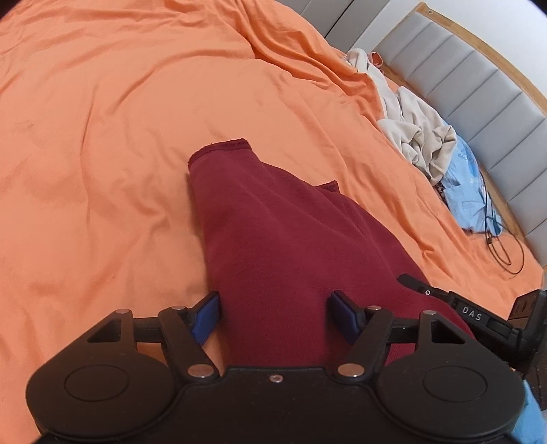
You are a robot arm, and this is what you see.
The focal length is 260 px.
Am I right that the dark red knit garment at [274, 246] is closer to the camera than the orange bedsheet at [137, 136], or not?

Yes

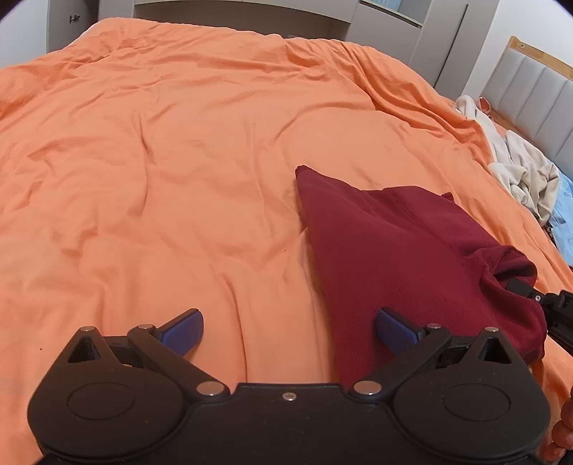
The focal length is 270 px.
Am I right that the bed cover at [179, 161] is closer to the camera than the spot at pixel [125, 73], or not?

Yes

